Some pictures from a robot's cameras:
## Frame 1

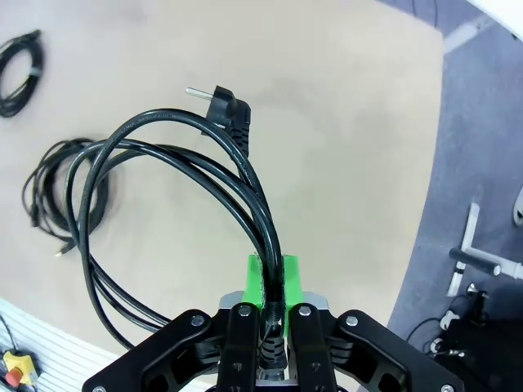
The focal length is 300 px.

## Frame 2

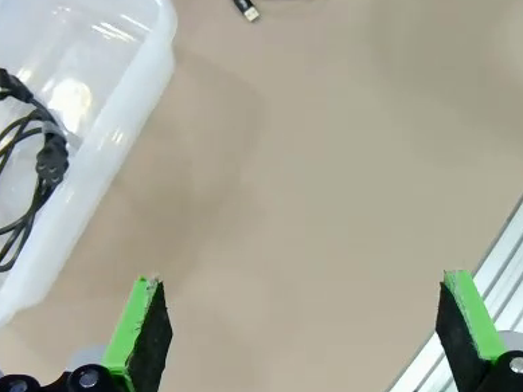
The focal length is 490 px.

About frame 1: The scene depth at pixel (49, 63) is 33.0 centimetres.
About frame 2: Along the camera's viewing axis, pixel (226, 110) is 47.7 centimetres out.
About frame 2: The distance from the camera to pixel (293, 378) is 43.1 centimetres.
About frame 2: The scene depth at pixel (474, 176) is 45.1 centimetres.
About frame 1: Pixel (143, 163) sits 34.6 centimetres from the camera.
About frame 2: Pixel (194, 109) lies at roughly 47.9 centimetres from the camera.
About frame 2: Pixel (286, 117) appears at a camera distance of 47.2 centimetres.
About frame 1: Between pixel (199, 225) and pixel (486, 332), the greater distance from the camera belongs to pixel (486, 332).
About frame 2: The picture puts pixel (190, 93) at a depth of 48.2 centimetres.
